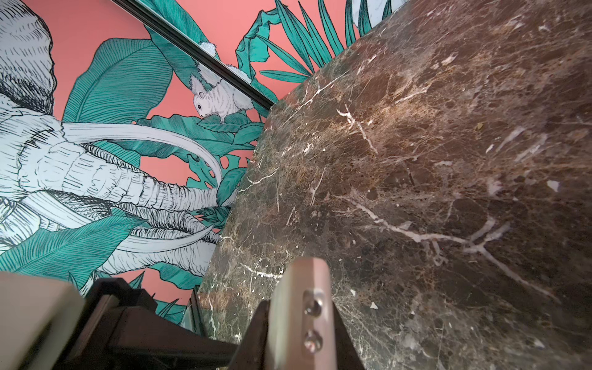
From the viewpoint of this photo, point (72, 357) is 10 cm away.
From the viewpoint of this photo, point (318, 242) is 31 cm away.
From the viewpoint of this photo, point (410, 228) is 21 cm away.
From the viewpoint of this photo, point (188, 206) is 75 cm away.
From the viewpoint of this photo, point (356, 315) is 22 cm away.
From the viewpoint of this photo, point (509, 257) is 15 cm away.
